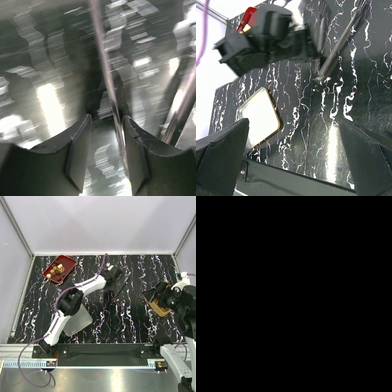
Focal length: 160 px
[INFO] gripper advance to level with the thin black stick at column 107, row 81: 2.4 cm.
